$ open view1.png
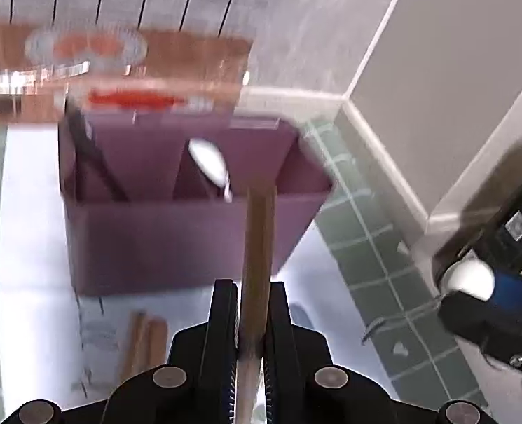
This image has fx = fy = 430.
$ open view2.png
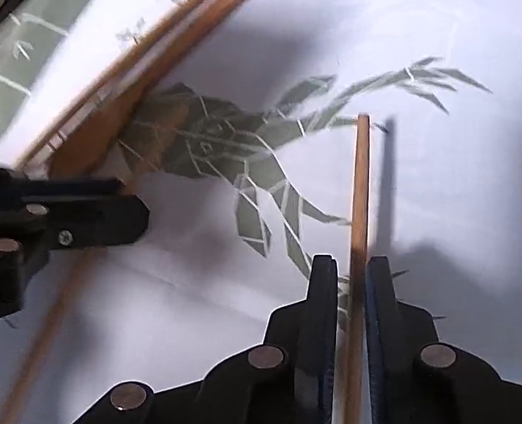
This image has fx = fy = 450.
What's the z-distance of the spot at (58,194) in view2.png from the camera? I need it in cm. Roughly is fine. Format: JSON {"value_cm": 15}
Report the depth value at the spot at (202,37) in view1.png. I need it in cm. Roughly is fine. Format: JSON {"value_cm": 39}
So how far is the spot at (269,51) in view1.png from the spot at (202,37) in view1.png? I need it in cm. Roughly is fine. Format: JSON {"value_cm": 8}
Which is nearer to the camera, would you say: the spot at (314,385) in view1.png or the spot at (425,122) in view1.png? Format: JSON {"value": "spot at (314,385) in view1.png"}
